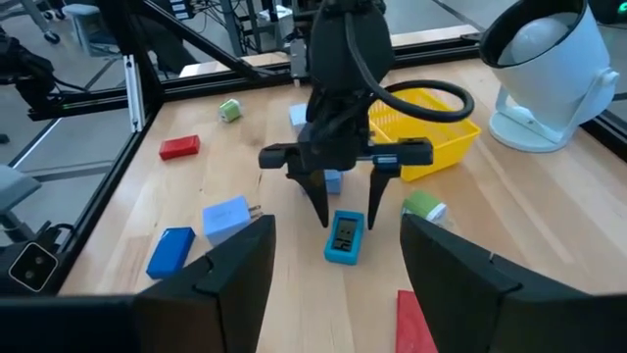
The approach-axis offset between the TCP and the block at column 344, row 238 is 0.211 meters.
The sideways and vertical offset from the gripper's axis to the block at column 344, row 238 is 0.024 meters right and 0.135 meters down.
